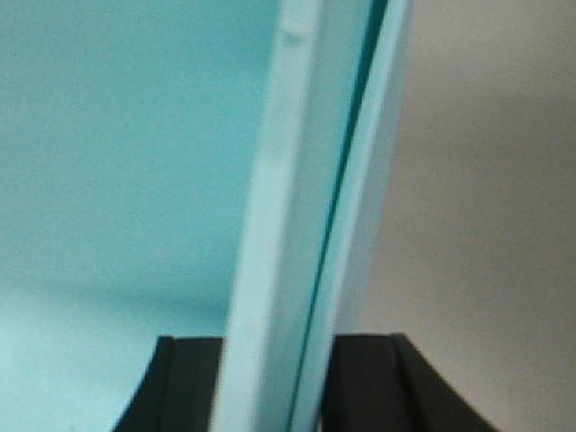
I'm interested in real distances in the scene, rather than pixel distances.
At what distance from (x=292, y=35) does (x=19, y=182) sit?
0.516 ft

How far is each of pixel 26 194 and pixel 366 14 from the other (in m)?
0.137

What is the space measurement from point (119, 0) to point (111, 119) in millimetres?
38

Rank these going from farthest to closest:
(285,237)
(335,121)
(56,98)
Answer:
(56,98), (335,121), (285,237)

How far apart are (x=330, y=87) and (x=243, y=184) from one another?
127 millimetres

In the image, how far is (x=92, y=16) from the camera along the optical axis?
0.208 meters

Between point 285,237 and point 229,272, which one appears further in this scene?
point 229,272

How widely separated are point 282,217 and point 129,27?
149 millimetres

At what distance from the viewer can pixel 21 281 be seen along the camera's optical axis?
219mm

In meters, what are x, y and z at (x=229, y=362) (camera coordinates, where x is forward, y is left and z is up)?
(0.078, 0.007, -0.017)

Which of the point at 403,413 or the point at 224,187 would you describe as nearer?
the point at 403,413

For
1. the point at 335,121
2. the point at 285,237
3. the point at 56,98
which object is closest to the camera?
the point at 285,237

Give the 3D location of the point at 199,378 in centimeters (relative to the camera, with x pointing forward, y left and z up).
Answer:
(9.3, 1.2, -2.2)

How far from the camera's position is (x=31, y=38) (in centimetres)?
20.8

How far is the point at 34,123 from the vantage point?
8.14 inches

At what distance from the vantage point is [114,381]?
0.727 feet

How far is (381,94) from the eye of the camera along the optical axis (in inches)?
4.85

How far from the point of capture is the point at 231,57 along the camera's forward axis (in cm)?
20.9

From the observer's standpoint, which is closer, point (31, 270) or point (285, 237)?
point (285, 237)

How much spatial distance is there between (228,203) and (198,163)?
1.7 centimetres

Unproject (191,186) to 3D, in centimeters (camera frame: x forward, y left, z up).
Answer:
(21.4, 3.1, 1.0)

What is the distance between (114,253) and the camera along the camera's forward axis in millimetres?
219

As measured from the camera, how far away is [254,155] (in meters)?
0.226
